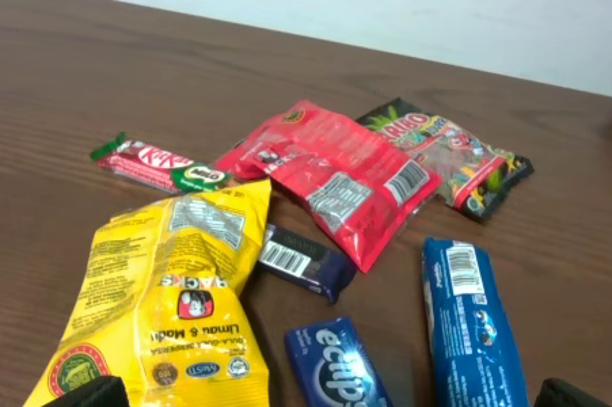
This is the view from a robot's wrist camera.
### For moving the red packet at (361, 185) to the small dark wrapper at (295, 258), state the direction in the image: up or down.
Down.

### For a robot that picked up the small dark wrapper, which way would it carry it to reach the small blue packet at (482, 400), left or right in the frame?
Right.

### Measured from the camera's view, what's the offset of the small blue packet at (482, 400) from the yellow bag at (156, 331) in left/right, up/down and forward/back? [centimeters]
Right: 15.2 centimetres, down: 3.4 centimetres and forward: 0.4 centimetres.

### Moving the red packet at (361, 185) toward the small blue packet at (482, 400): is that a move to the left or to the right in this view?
Right.

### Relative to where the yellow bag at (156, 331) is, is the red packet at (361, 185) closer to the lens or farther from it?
Farther.

